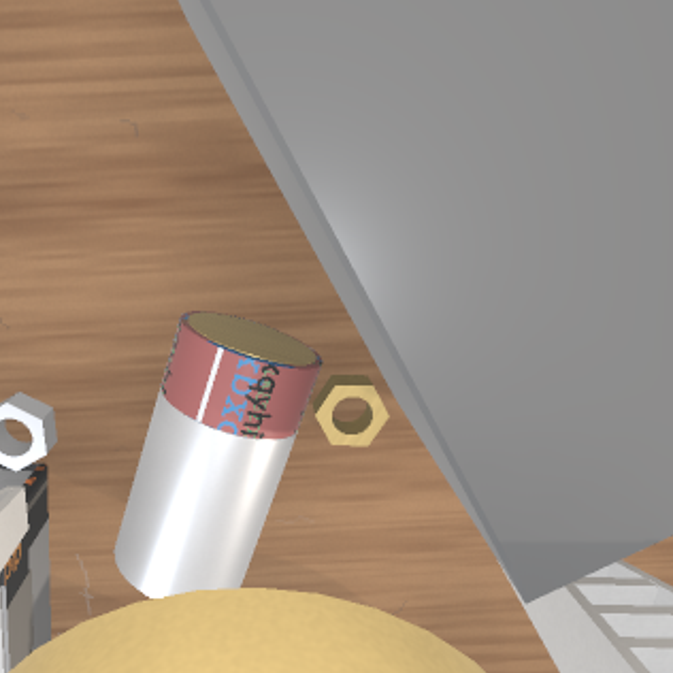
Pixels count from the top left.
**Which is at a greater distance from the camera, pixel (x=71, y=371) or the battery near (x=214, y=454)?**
Pixel (x=71, y=371), it's more distant.

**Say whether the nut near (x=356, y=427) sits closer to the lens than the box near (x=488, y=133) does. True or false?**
False

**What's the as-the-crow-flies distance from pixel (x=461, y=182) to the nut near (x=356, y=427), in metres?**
Estimated: 0.10 m.

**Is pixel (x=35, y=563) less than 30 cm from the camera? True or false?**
True

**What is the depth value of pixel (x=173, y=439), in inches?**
5 in, roughly.

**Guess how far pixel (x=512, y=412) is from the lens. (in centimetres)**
I'd estimate 7 cm.

